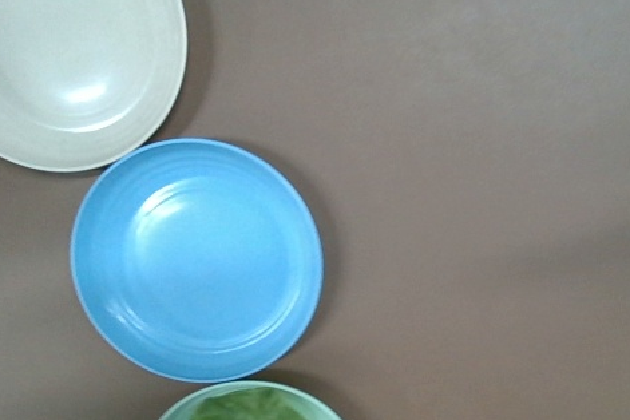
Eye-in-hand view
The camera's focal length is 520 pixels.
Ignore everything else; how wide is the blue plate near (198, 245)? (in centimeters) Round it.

around 20 cm

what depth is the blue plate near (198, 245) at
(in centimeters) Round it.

around 43 cm

